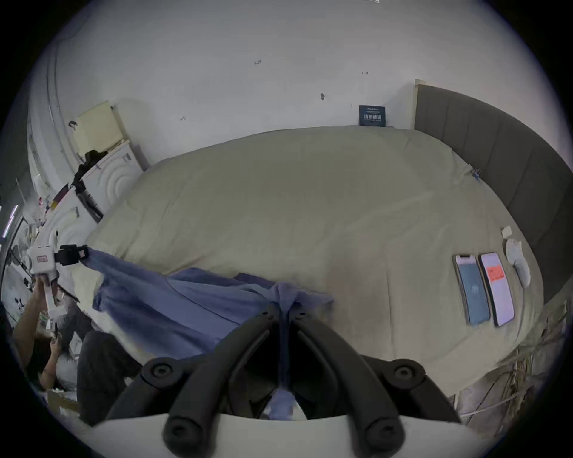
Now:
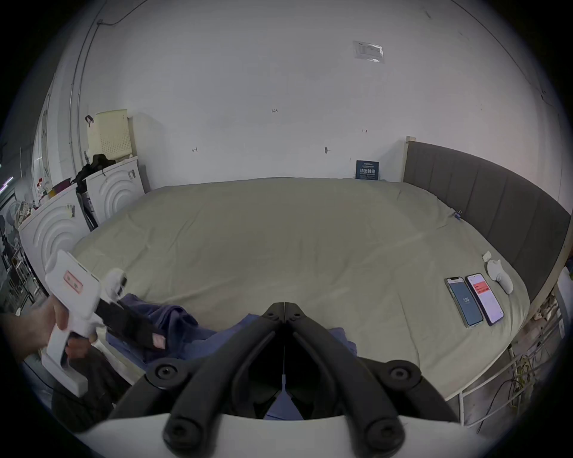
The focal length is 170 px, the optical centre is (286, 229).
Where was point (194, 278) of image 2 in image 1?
[177, 247]
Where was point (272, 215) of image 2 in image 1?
[258, 171]
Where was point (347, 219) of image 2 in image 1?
[340, 168]
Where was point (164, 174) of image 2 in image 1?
[159, 148]
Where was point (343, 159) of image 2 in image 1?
[343, 104]
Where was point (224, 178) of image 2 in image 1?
[220, 139]
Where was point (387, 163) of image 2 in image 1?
[395, 108]
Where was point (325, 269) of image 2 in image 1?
[303, 227]
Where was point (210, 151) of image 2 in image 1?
[201, 116]
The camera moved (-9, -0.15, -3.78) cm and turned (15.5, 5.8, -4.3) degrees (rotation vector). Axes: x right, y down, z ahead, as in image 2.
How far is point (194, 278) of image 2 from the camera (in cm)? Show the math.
In image 1: (177, 247)
Lens distortion: too large to triangulate
Depth by eye ≈ 34.4 cm
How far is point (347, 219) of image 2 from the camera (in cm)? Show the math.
In image 1: (340, 168)
Lens distortion: small
Without the rotation = (340, 168) rotated by (-15.5, -5.8, 4.3) degrees = (322, 220)
Parallax in x = 322 - 347 = -25 px
Pixels from centre = 322 - 286 = 36 px
Depth = (focal length × move right - pixels from centre × move ahead) / parallax = (170 × (-9) - 36 × (-3.78)) / (-25) = (-1530 - (-136.08)) / (-25) = -1393.92 / (-25) = 55.8 cm
